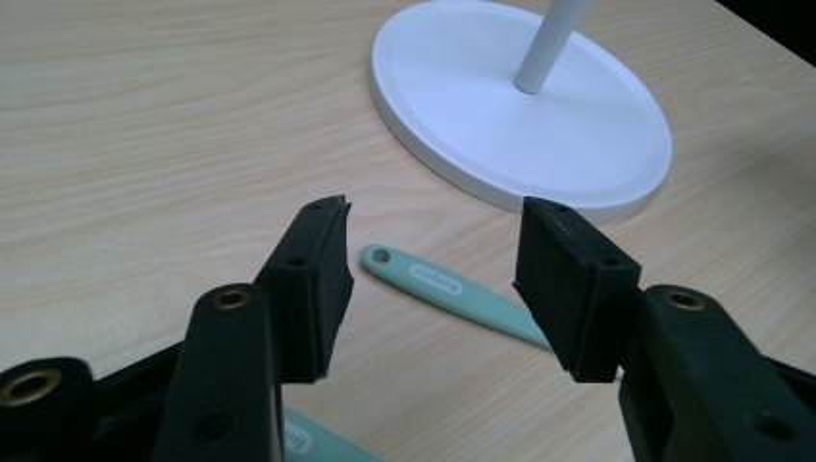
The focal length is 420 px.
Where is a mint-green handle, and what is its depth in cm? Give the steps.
Position in the image: (449, 291)
Endpoints: (451, 310), (465, 278)
Size in the image = √((465 - 451)² + (310 - 278)²) = 35 px
Physical size ≈ 1.5 cm
Distance from the camera = focal length · physical size / size in the image = 420 · 1.5 / 35 = 18.0 cm
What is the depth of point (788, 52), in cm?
45.4
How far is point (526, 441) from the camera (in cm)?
16.1
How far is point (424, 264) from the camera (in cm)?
18.6
